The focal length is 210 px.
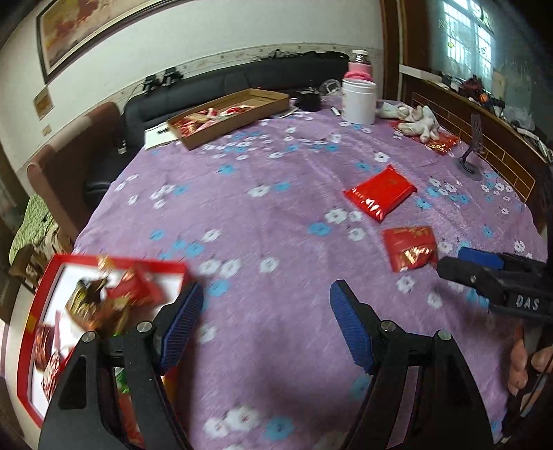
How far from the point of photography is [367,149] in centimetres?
32.8

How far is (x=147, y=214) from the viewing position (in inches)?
11.60

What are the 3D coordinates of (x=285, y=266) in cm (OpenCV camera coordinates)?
(1.9, 3.9, 21.0)

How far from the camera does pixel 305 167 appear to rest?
0.321 m

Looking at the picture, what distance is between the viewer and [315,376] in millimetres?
134

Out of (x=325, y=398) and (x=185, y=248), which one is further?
(x=185, y=248)

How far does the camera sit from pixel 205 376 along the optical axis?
14.1 centimetres

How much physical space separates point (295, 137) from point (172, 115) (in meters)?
1.234

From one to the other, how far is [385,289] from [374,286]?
0.012 metres

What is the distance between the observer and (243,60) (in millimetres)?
1246

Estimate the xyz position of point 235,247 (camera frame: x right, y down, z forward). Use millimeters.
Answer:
(-35, 23, 234)

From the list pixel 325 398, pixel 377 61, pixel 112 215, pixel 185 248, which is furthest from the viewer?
pixel 377 61

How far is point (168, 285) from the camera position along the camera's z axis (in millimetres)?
201

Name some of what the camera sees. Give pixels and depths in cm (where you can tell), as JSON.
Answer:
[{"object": "small stand", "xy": [471, 163]}, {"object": "small packet", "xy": [409, 248], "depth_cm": 18.7}, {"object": "brown cardboard tray", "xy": [228, 116], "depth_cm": 47.2}, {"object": "pink bottle", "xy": [359, 68], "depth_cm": 41.0}, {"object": "white jar", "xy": [357, 100], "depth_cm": 38.9}, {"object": "long packet", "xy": [380, 192], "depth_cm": 24.9}]

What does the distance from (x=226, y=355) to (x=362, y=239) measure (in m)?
0.180

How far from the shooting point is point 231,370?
145mm

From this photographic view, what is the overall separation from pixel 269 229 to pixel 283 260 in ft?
0.152

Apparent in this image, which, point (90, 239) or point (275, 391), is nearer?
point (275, 391)
